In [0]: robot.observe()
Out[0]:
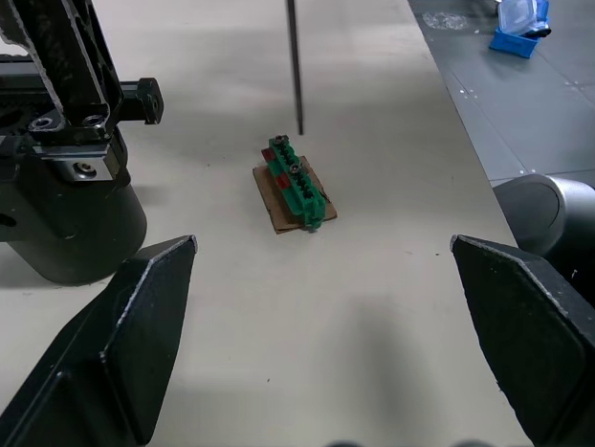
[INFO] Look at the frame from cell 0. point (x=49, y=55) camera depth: 8.8 cm
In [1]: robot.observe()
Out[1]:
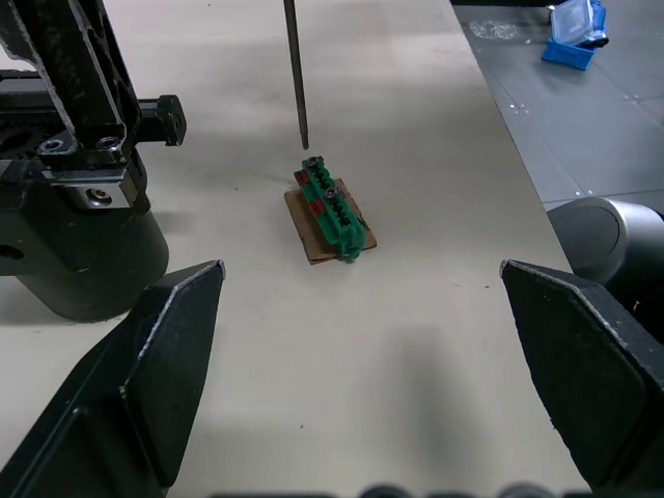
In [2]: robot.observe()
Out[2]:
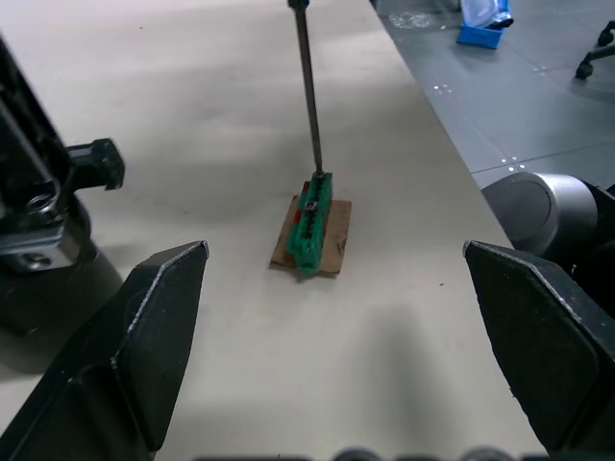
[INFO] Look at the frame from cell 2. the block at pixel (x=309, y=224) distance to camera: 14.4 cm
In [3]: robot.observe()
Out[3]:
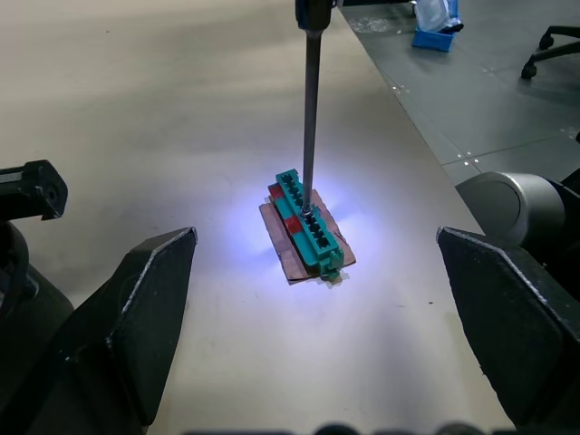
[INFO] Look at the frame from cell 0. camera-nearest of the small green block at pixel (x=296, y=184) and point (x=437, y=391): Point (x=437, y=391)
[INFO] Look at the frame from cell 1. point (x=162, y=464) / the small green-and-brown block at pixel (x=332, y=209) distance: 10.7 cm
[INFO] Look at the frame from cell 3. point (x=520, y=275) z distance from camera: 6.8 cm
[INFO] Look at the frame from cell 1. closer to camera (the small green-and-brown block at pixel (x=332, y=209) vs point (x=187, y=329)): Point (x=187, y=329)
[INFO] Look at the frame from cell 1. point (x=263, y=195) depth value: 18.0 cm
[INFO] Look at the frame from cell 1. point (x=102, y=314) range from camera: 13.9 cm
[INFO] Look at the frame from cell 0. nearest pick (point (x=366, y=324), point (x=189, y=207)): Point (x=366, y=324)
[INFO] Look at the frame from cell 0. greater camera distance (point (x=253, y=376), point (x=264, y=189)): Point (x=264, y=189)
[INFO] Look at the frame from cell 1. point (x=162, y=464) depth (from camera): 6.6 cm
